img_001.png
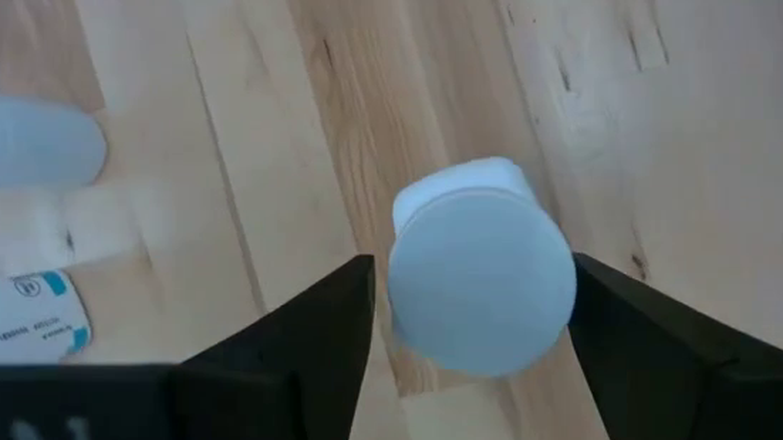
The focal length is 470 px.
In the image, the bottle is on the left.
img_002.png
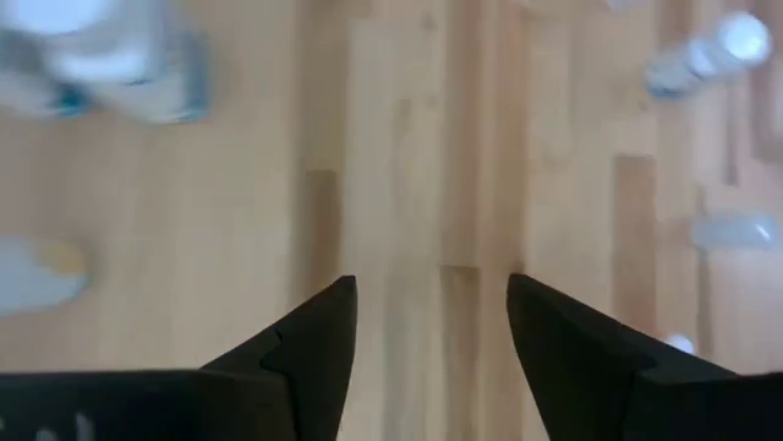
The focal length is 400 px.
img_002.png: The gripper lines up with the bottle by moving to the right.
